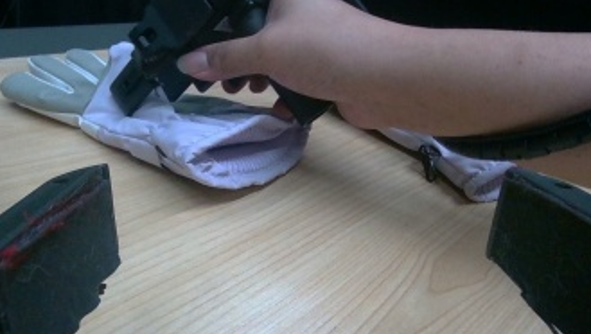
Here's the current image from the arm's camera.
### I'd like the distance from the camera to the spot at (x=437, y=246). (Unit: cm) Reply in plain English.
That's 21.6 cm.

### Which object lies further away from the lens, the spot at (x=185, y=171) or the spot at (x=543, y=133)? Reply in plain English.
The spot at (x=185, y=171).

### Which is nearest the camera out of the spot at (x=194, y=297) and the spot at (x=20, y=105)? Reply in plain English.
It's the spot at (x=194, y=297).

